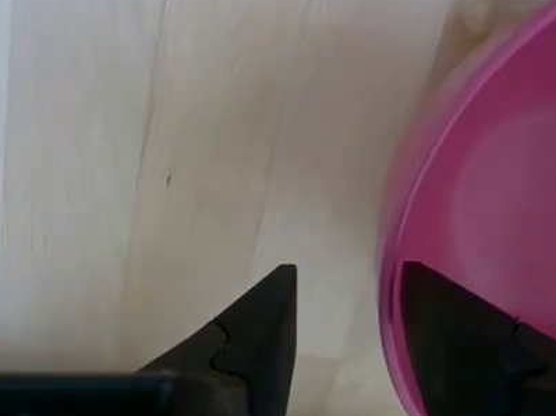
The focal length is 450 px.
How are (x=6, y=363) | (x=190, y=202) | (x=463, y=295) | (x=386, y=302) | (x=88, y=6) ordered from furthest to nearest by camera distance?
(x=6, y=363) > (x=190, y=202) > (x=88, y=6) > (x=386, y=302) > (x=463, y=295)

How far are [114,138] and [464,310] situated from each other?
139 mm

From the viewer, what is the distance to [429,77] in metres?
0.167

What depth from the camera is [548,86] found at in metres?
0.136

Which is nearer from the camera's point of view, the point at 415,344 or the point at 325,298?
the point at 415,344

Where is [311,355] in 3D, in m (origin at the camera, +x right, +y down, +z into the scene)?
(0.016, 0.068, 0.207)

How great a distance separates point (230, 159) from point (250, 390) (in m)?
0.122

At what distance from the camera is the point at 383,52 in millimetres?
163

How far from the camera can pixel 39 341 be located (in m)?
0.196

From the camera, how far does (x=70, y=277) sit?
7.36 inches

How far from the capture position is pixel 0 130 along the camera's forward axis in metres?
0.166

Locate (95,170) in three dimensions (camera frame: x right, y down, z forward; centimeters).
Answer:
(-6.8, -1.4, 17.3)

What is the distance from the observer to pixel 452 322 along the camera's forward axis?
0.071 meters

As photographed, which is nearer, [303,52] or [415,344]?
[415,344]

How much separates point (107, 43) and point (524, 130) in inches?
5.74

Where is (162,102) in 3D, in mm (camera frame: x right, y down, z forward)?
(-42, -38, 165)

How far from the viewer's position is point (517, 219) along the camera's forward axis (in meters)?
0.160

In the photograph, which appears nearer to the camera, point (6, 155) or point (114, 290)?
point (6, 155)

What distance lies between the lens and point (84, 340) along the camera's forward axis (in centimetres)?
19.7

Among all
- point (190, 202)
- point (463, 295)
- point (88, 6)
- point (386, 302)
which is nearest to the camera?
point (463, 295)

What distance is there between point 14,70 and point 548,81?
6.97 inches

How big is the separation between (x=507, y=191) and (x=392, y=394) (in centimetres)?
11.8

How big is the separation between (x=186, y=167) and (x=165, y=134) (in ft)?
0.048
